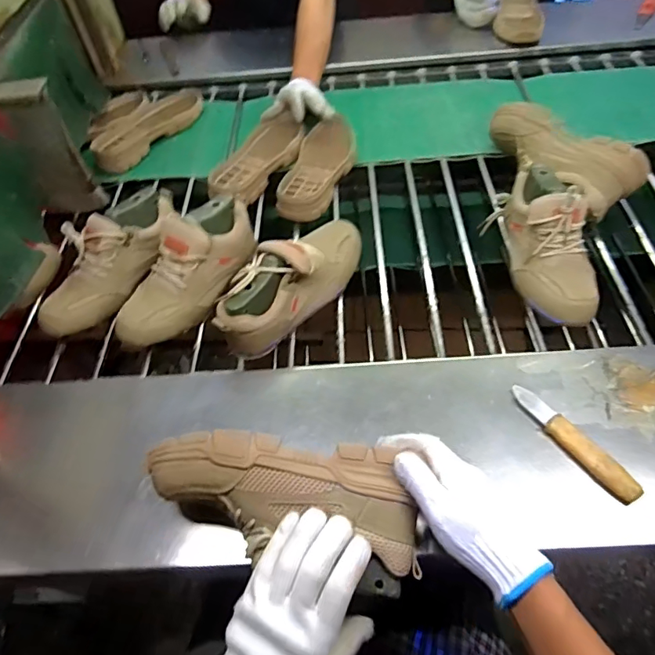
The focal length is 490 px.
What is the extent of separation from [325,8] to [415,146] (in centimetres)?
40.7

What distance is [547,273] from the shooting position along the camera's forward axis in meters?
0.675

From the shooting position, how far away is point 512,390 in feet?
1.951

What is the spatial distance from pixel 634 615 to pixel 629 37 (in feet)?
4.197

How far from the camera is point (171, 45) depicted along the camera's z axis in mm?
1207

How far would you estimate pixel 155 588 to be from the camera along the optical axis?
3.479 feet

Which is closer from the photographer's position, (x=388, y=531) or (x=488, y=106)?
(x=388, y=531)

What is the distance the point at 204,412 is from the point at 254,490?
17.8 cm

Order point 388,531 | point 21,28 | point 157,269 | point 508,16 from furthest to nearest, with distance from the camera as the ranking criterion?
point 508,16 > point 21,28 > point 157,269 > point 388,531

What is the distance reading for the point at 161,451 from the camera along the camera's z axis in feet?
1.607

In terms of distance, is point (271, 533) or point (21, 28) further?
point (21, 28)

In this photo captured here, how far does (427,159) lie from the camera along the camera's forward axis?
36.93 inches

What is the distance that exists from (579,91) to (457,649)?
108.8 centimetres

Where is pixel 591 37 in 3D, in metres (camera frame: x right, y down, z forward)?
(0.618, -0.676, 1.150)

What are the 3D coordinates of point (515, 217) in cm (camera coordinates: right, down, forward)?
(29.1, -17.1, 76.4)

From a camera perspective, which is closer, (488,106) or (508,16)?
(488,106)

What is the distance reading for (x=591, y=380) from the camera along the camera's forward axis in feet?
1.975

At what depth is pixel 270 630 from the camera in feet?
1.312

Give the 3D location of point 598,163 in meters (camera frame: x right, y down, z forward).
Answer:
(0.423, -0.256, 0.769)

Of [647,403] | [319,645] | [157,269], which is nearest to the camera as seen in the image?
[319,645]

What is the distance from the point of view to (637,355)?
615 mm

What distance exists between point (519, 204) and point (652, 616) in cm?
94.0

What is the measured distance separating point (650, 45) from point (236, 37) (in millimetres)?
989
